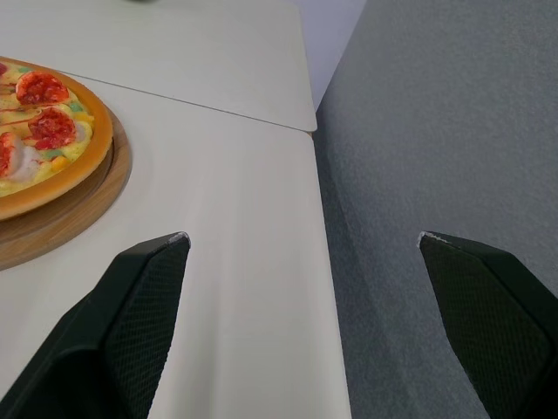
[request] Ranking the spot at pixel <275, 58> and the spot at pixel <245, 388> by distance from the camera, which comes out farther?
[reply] That would be the spot at pixel <275, 58>.
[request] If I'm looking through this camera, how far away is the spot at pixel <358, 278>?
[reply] Depth: 0.309 m.
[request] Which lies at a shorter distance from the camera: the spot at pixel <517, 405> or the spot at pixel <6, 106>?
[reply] The spot at pixel <517, 405> is nearer.
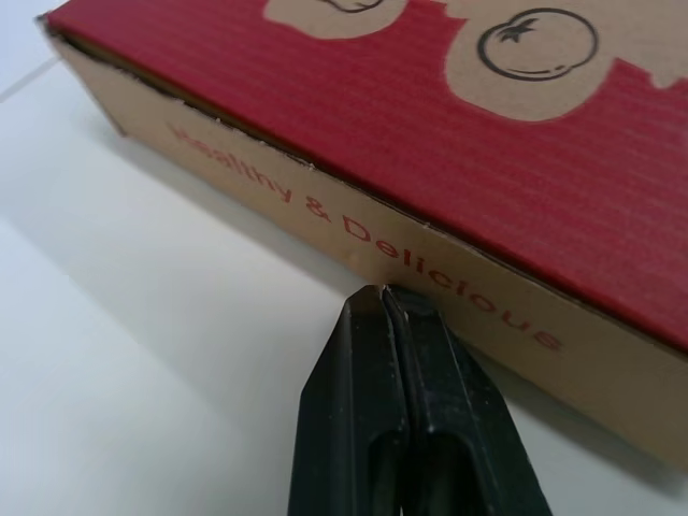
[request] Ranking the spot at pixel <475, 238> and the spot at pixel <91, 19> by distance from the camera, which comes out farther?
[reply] That would be the spot at pixel <91, 19>.
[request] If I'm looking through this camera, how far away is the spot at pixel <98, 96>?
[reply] Depth: 0.118 m.
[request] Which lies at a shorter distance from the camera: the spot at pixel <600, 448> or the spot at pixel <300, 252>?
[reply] The spot at pixel <600, 448> is nearer.
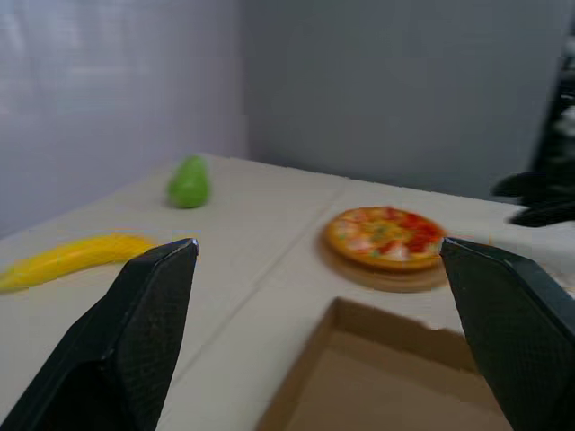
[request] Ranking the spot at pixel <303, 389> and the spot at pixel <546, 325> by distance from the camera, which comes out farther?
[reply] That would be the spot at pixel <303, 389>.
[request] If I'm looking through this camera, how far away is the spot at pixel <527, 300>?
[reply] Depth: 0.066 m.
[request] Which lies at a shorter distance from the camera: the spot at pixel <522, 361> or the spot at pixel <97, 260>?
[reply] The spot at pixel <522, 361> is nearer.
